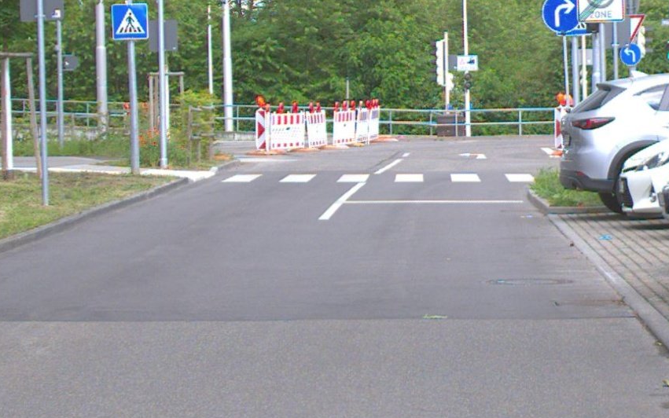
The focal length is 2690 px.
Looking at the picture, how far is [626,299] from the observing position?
2007cm

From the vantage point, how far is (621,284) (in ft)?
70.7

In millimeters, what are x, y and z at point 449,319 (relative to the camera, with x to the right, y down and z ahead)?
(785, 748, 18392)

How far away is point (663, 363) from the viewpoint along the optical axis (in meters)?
15.6

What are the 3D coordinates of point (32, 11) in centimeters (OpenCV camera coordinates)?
(-453, -295, 4054)

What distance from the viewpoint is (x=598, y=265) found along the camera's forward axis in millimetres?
23751

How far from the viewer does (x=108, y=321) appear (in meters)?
18.4

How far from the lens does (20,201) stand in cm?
3350

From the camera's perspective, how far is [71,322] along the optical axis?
1830 cm

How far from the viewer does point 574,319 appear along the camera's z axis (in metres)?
18.4

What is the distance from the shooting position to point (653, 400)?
13.8 metres
